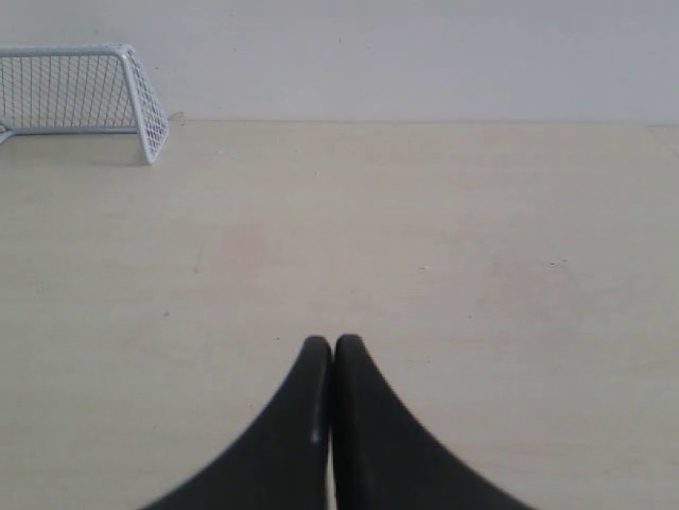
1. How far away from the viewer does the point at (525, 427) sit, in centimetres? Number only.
30.0
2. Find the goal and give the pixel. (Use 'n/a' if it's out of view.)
(86, 89)
